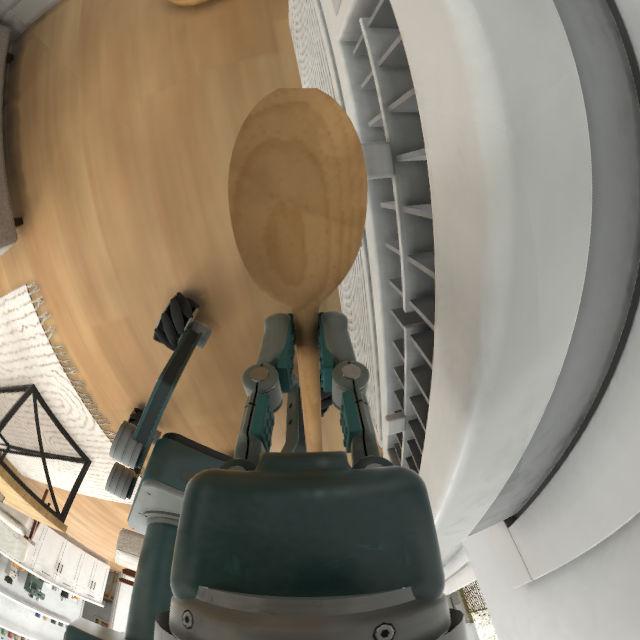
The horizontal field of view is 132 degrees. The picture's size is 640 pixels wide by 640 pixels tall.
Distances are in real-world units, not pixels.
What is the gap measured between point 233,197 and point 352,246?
4.8 centimetres

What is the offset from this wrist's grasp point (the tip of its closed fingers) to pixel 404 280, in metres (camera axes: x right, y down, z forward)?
(0.056, -0.033, 0.039)

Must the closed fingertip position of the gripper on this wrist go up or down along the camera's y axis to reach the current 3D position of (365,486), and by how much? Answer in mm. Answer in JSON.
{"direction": "down", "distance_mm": 25}

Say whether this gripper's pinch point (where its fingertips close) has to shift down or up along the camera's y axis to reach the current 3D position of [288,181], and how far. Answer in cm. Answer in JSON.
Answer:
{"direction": "up", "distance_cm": 5.6}

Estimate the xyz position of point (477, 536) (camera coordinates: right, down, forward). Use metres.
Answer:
(0.242, 0.333, 0.288)

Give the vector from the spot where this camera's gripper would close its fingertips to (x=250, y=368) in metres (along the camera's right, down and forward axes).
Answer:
(-0.019, 0.008, -0.024)

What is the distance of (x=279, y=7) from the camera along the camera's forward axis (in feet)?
1.209

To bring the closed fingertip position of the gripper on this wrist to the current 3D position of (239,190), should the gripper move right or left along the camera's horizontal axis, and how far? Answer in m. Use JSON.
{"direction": "left", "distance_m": 0.020}

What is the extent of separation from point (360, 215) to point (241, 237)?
4.3 cm

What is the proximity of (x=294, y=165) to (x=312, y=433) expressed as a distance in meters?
0.154

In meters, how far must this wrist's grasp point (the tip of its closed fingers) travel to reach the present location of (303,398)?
0.046

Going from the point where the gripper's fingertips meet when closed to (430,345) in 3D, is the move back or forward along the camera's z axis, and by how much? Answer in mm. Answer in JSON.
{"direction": "forward", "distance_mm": 41}

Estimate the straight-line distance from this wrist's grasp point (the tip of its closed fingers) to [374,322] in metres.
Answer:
0.145

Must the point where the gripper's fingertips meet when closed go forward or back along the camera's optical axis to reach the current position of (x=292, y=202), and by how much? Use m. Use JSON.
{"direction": "back", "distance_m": 0.028}

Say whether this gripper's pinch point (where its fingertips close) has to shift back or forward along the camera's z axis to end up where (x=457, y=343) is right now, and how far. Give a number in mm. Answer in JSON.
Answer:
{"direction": "back", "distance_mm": 22}

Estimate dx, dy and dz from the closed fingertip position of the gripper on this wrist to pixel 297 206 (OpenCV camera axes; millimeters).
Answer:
(-2, -50, -27)

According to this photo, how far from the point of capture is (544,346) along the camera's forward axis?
0.080m

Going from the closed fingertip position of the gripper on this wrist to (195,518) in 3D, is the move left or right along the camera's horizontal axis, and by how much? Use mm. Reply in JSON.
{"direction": "left", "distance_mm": 20}

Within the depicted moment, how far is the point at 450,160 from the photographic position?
7.1 cm

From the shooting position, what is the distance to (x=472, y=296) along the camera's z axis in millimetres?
81
